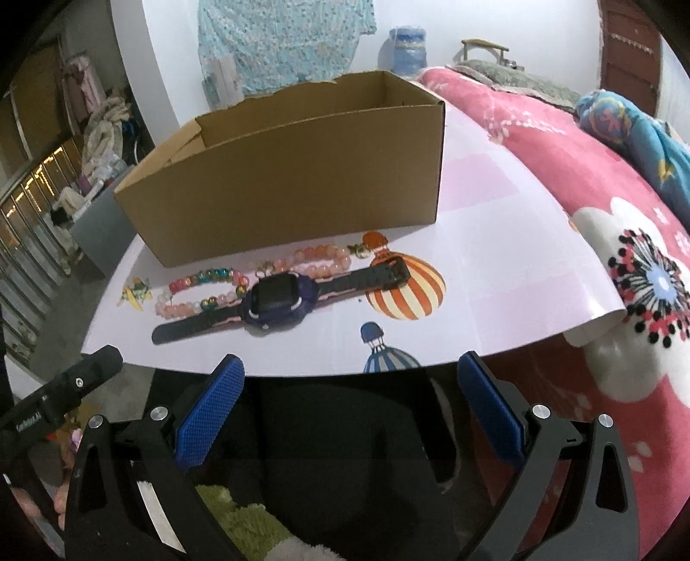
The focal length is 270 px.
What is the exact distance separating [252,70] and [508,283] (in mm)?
2146

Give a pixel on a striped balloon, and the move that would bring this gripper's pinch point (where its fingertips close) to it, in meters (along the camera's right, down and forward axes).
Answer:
(405, 289), offset (0.030, -0.033, 0.027)

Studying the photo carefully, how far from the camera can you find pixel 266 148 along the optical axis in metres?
0.151

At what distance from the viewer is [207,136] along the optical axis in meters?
0.299

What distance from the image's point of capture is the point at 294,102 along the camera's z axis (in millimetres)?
290

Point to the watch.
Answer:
[276, 298]

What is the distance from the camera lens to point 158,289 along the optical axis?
0.195 metres

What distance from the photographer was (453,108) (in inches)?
15.86

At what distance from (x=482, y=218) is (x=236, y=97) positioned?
6.685 feet

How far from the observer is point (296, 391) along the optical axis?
5.01 inches

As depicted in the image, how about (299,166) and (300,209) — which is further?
(300,209)

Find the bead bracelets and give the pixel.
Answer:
(207, 289)

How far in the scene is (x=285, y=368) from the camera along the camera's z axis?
13.3cm

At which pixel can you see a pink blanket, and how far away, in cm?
[560, 164], 21.8 cm

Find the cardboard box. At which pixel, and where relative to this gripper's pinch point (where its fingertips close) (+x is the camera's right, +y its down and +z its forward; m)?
(280, 181), offset (-0.051, -0.108, 0.043)

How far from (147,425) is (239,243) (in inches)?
7.02

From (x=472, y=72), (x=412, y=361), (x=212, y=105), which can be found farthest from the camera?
(x=212, y=105)

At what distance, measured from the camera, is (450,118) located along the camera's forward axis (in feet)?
1.187

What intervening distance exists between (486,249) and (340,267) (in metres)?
0.102

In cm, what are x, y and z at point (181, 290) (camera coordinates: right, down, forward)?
(-14.1, 0.5, 18.8)

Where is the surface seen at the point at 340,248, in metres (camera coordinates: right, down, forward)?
(-0.009, -0.025, 0.187)

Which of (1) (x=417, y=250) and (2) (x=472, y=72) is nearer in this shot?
(1) (x=417, y=250)
